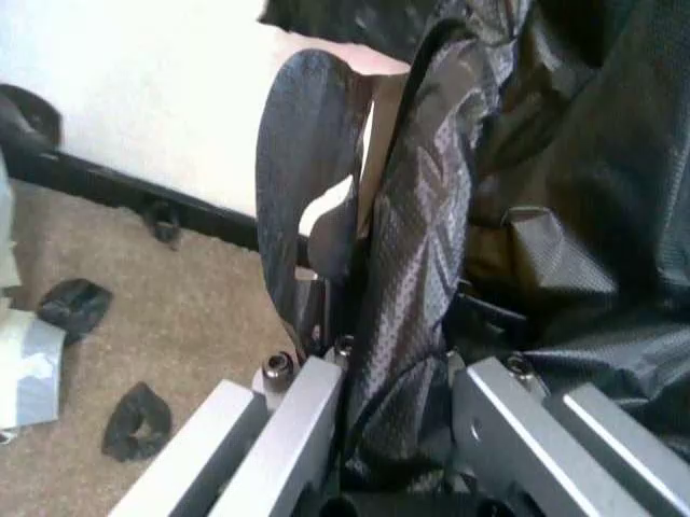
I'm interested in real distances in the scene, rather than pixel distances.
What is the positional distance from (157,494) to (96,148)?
0.47 m

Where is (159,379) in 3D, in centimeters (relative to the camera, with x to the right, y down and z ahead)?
(-22.1, 10.7, 42.1)

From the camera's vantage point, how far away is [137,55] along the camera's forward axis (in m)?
0.34

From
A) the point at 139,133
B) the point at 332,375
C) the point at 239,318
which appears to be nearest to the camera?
the point at 332,375

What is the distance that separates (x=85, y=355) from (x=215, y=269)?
170 millimetres

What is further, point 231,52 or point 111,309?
point 111,309

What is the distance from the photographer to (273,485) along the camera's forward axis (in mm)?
62

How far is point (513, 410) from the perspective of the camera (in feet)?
0.24

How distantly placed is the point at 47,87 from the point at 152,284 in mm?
197

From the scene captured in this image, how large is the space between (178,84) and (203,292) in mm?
212

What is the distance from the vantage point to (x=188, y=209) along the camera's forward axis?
48.2cm

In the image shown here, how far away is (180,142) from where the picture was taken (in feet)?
1.36

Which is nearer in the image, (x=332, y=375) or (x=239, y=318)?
(x=332, y=375)

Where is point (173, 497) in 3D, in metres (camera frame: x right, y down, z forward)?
(-0.029, 0.031, 0.060)

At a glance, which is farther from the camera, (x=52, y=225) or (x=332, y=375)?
(x=52, y=225)

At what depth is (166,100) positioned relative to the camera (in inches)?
14.85

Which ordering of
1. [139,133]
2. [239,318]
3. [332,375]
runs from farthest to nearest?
[239,318] > [139,133] > [332,375]

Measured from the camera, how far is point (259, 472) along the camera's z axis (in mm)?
64

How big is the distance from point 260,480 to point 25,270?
49.4 centimetres

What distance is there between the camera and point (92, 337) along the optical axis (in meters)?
0.41

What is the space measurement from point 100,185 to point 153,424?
0.24m

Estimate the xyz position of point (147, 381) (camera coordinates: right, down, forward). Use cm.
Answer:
(-23.1, 10.8, 41.4)

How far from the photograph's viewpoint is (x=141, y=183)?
459 millimetres
